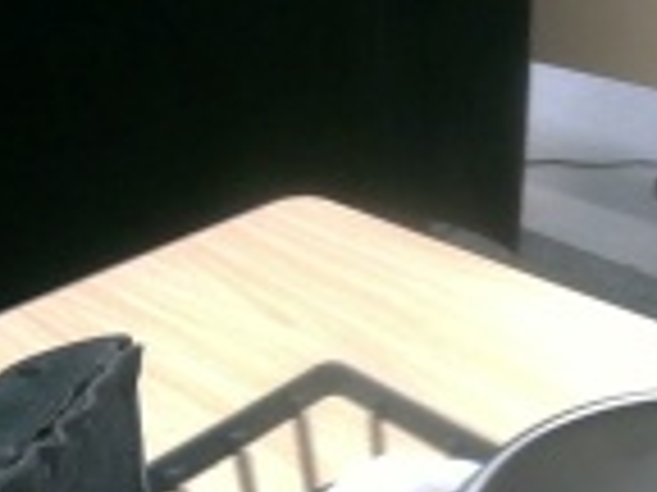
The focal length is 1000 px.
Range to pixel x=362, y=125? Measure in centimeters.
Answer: about 153.7 cm
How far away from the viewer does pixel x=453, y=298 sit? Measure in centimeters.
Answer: about 50.2 cm
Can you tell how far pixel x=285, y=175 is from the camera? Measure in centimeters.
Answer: about 145.4 cm
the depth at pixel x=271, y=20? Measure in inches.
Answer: about 53.3 in
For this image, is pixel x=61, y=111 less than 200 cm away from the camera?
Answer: yes
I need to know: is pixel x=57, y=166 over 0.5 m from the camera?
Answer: yes
